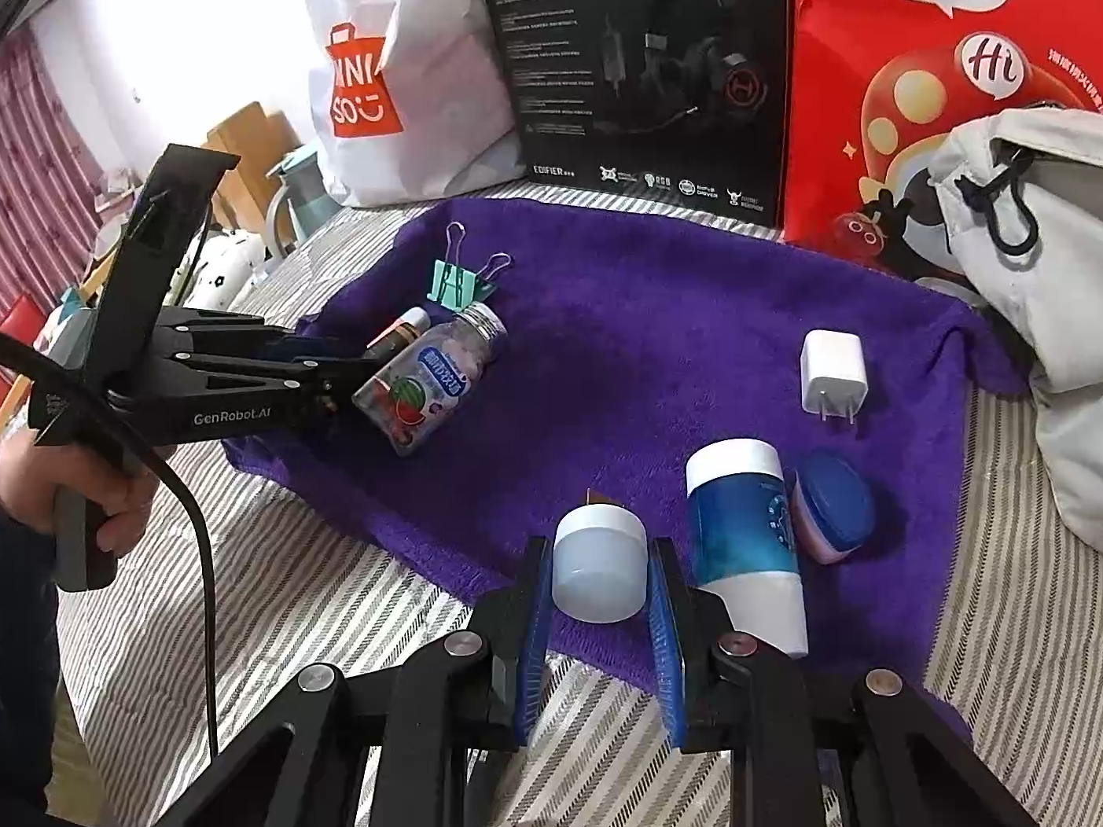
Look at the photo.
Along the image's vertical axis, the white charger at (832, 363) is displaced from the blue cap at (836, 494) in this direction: up.
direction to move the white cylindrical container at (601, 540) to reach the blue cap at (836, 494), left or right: right
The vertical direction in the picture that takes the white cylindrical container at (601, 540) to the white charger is up.
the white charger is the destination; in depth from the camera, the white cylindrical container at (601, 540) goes farther
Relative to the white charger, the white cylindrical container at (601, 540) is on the left in the image.
